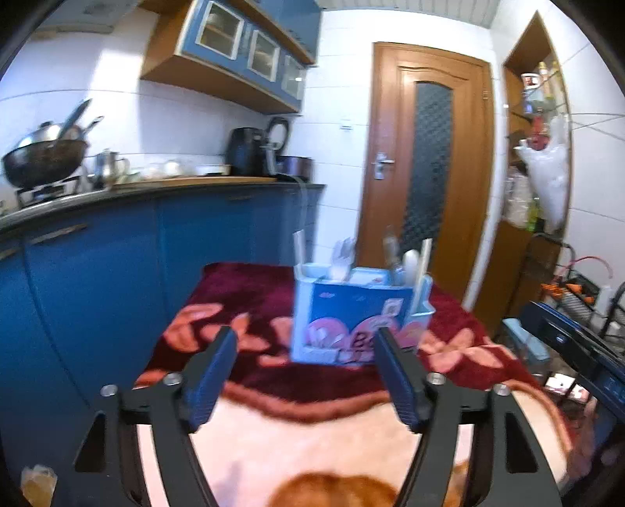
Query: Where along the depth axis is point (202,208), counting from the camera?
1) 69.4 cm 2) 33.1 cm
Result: 1)
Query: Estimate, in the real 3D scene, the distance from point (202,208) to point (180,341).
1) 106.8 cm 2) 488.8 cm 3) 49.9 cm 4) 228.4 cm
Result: 3)
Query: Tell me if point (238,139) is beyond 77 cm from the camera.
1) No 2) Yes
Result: 2)
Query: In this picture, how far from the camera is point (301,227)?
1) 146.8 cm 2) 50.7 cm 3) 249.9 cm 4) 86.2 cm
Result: 1)
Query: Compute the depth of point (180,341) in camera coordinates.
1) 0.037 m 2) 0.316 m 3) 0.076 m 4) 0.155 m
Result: 2)
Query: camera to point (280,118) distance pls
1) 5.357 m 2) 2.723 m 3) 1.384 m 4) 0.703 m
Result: 3)
